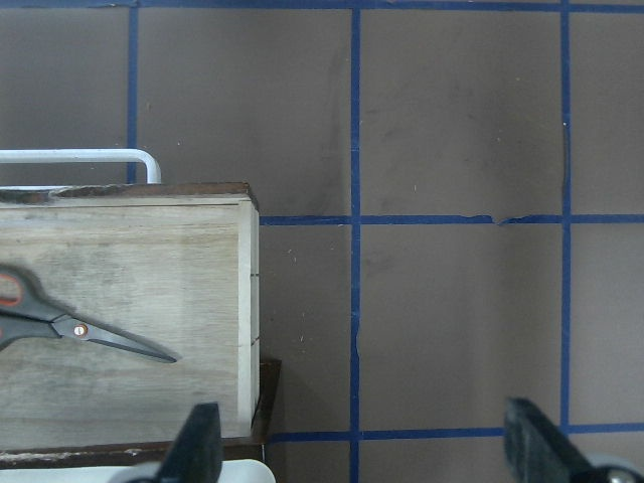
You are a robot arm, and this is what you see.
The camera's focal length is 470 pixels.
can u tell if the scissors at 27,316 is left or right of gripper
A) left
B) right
A)
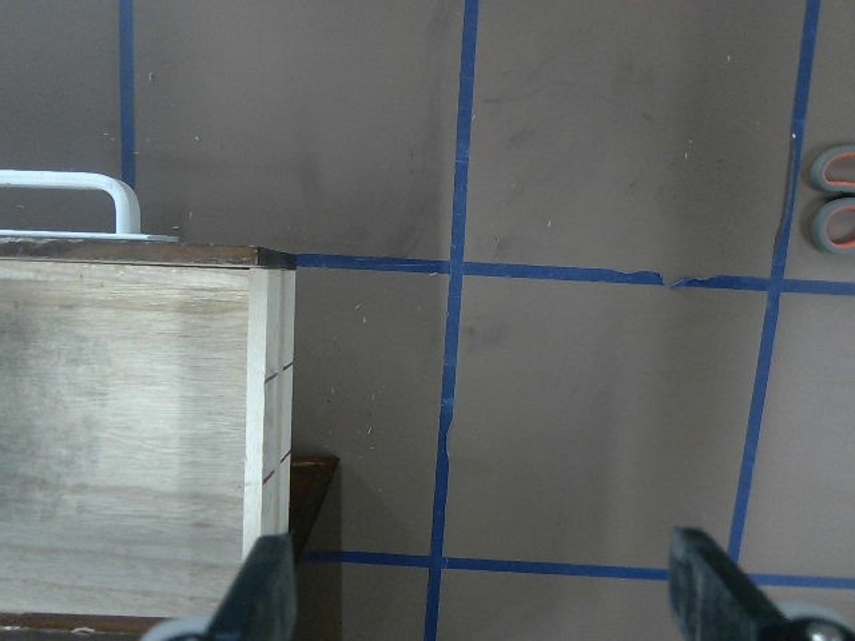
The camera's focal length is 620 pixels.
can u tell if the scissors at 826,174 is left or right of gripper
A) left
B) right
B)
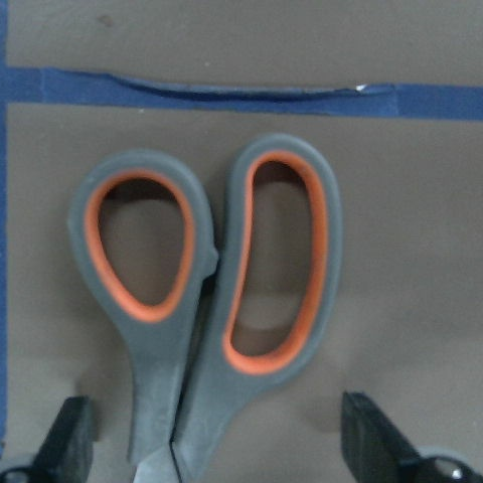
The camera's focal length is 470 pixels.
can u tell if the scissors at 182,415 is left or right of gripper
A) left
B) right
A)
